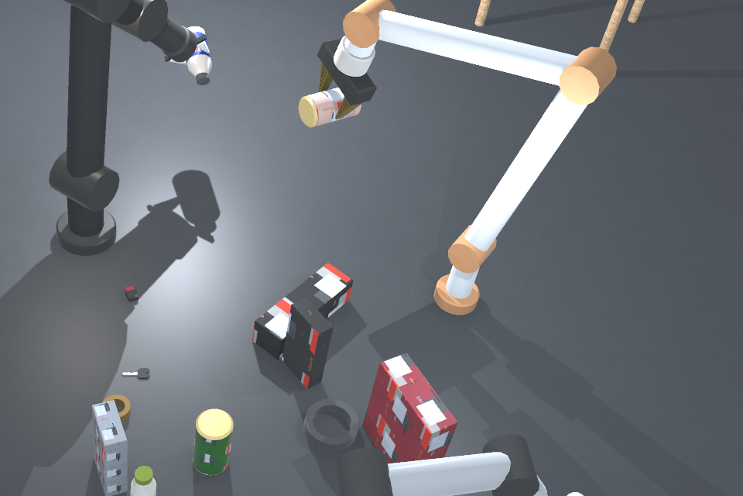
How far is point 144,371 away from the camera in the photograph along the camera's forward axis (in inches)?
78.42

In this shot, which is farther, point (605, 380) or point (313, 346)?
point (605, 380)

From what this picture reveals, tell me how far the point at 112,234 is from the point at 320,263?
0.46 meters

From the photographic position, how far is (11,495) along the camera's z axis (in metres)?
1.77

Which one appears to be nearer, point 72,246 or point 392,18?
point 392,18

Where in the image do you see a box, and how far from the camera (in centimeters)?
(306, 342), 196.0 centimeters

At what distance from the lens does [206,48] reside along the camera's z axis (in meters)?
2.24

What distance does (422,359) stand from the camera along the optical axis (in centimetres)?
213.5

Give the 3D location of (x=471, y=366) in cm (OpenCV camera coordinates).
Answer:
(21.1, 24.9, 214.6)

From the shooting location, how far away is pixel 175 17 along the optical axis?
2.85m

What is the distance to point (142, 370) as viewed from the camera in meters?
1.99

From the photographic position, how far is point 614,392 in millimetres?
2162

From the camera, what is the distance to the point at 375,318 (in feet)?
7.20

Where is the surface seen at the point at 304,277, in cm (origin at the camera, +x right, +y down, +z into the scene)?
(-14.7, 6.6, 224.2)

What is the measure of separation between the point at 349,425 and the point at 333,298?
28.4 centimetres

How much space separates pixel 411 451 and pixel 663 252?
0.99 m

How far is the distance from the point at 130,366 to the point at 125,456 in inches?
11.80

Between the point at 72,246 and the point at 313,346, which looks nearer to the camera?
the point at 313,346
